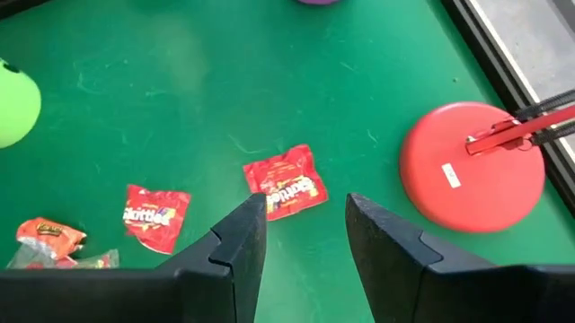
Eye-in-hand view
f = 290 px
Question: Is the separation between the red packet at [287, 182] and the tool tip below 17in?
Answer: yes

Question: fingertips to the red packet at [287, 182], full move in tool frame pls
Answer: left: 0.4in; down: 3.4in; forward: 8.4in

